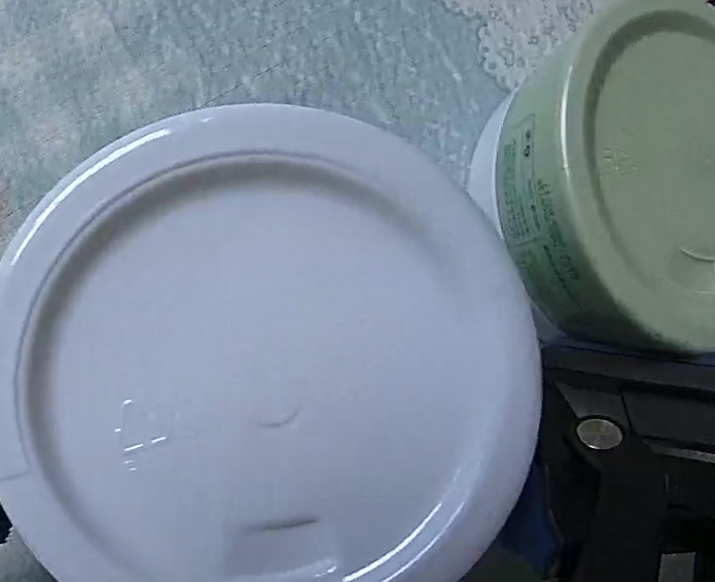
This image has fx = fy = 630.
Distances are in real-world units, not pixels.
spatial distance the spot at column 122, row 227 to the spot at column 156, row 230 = 4 mm.
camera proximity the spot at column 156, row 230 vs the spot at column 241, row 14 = The spot at column 156, row 230.
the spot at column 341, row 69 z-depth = 123 mm.
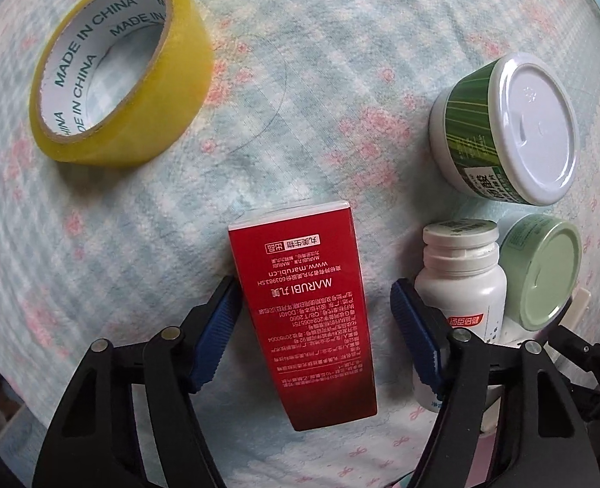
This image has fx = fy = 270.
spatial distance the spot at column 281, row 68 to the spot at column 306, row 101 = 20 mm.
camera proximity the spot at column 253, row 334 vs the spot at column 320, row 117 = The spot at column 320, row 117.
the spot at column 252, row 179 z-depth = 108 mm.
